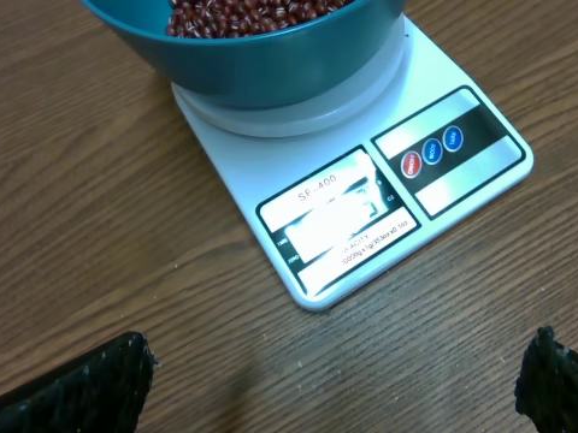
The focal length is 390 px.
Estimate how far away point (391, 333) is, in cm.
19.6
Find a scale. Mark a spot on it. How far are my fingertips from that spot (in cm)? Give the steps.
Where the fingertips would meet: pixel (339, 356), depth ≈ 9.5 cm
Scale: pixel (360, 167), depth ≈ 21.1 cm
Forward = object depth - fingertip depth = 21.1 - 9.5 = 11.6 cm
Right of the fingertips ≈ 1.0 cm
Down from the fingertips ≈ -6.1 cm
Distance = √(forward² + right² + down²) = √(11.6² + 1.0² + (-6.1)²) = 13.1 cm
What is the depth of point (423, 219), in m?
0.20
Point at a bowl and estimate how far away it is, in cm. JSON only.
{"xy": [270, 70], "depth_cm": 15.9}
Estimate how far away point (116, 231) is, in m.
0.23
